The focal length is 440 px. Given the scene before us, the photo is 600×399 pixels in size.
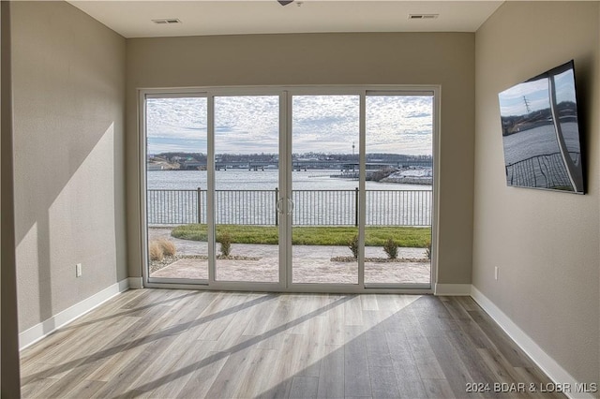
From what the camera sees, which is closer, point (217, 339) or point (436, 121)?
point (217, 339)

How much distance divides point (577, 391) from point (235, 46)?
4.21 m

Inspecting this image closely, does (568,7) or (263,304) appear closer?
(568,7)

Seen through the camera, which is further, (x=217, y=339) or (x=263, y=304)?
(x=263, y=304)

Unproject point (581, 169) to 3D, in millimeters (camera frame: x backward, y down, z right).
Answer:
(-2457, -166, 1587)

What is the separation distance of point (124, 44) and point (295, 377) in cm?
397

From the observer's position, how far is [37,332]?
11.3ft

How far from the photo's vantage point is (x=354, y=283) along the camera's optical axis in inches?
190

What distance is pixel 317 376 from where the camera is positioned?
2861mm

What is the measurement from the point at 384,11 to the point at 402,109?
112 cm

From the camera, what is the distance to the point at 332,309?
13.9 feet

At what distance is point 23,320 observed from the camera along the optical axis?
330cm

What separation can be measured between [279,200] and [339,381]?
238cm

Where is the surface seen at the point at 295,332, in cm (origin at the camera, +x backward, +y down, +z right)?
(-364, 111, -4)

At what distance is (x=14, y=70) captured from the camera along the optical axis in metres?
3.18

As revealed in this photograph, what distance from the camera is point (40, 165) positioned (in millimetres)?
3459

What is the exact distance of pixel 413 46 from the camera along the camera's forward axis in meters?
4.59

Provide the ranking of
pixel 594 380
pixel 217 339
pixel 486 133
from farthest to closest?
pixel 486 133, pixel 217 339, pixel 594 380

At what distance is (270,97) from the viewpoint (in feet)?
15.7

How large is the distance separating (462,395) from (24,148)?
3.48 m

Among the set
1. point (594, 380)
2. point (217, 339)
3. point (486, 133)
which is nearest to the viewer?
point (594, 380)

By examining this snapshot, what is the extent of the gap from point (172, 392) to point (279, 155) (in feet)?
9.09

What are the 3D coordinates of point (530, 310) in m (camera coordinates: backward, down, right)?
(-3.24, 0.82, 1.71)
